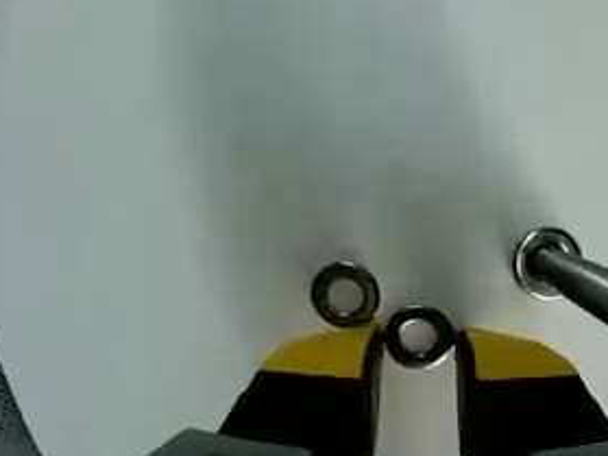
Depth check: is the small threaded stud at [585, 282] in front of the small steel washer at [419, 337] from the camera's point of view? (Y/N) Y.
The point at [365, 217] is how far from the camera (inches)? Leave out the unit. 5.1
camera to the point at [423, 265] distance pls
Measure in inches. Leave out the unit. 5.0
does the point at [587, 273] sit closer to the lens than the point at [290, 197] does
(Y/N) Y.
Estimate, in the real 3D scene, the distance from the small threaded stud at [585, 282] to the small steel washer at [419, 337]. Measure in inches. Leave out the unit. 2.3
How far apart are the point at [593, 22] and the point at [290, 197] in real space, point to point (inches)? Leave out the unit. 4.2
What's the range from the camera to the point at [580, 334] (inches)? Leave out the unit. 4.6
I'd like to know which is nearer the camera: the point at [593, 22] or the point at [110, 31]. point at [593, 22]
